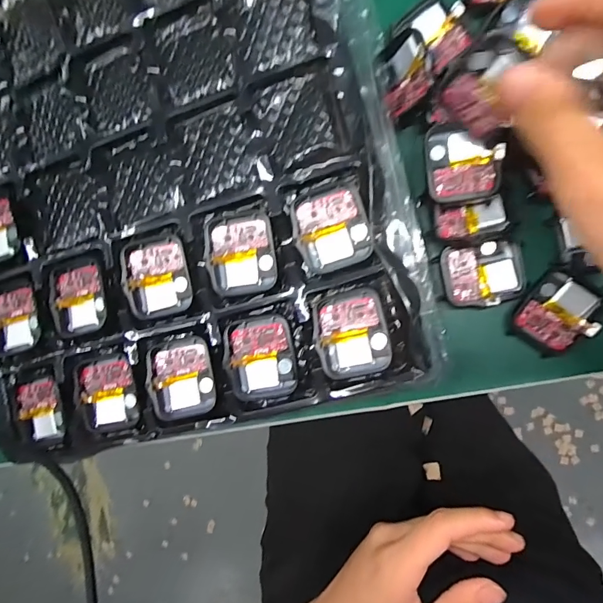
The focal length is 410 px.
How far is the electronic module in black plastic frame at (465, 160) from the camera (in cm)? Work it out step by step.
Endpoints: (424, 155), (505, 155)
Actual span ~ 4.3 cm
Span in pixels = 505 - 424 = 81 px
Distance = focal length * actual span / span in pixels = 410 * 4.3 / 81 = 21.8 cm
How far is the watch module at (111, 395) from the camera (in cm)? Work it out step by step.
Endpoints: (107, 357), (107, 435)
Actual span ~ 4.4 cm
Span in pixels = 435 - 357 = 78 px
Distance = focal length * actual span / span in pixels = 410 * 4.4 / 78 = 23.1 cm
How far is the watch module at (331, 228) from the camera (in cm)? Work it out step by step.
Endpoints: (319, 192), (343, 268)
Actual span ~ 4.0 cm
Span in pixels = sqrt((343 - 319)**2 + (268 - 192)**2) = 80 px
Distance = focal length * actual span / span in pixels = 410 * 4.0 / 80 = 20.5 cm
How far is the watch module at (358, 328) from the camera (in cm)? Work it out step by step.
Endpoints: (343, 292), (362, 377)
Actual span ~ 4.4 cm
Span in pixels = sqrt((362 - 343)**2 + (377 - 292)**2) = 87 px
Distance = focal length * actual span / span in pixels = 410 * 4.4 / 87 = 20.7 cm
